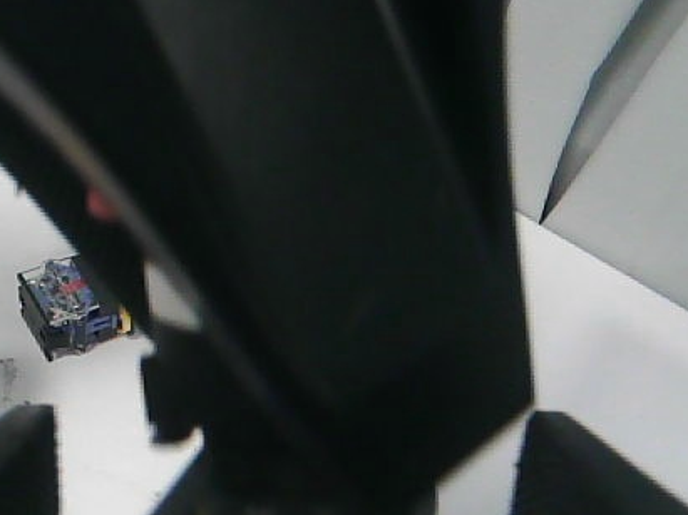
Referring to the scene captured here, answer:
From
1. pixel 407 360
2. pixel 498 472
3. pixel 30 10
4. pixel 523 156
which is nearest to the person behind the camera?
pixel 30 10

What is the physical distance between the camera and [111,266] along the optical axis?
0.324ft

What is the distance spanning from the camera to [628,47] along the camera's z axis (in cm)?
44.8

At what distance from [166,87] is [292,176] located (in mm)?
12

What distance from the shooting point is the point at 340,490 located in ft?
0.300

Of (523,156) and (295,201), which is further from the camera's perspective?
(523,156)

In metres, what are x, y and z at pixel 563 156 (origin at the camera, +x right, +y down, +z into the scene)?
(0.131, -0.060, 0.505)

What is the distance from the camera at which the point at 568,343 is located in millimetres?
470

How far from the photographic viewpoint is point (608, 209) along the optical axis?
50.3 centimetres

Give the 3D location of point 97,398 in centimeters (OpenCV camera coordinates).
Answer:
(-11.0, 6.3, 36.2)

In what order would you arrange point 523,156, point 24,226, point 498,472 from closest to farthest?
point 498,472 → point 24,226 → point 523,156

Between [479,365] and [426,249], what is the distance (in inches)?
0.57

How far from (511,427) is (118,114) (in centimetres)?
5.7

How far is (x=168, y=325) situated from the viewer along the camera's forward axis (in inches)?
3.72

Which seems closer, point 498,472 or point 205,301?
point 205,301

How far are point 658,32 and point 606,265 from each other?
150 millimetres

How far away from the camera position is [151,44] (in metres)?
0.062

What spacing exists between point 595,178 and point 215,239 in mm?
458

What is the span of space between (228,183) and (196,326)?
2.0 cm

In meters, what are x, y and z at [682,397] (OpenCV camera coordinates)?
(0.183, 0.076, 0.464)

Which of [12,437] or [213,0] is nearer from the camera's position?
[213,0]

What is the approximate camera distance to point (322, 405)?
7.7cm

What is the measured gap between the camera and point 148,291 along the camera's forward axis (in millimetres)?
94
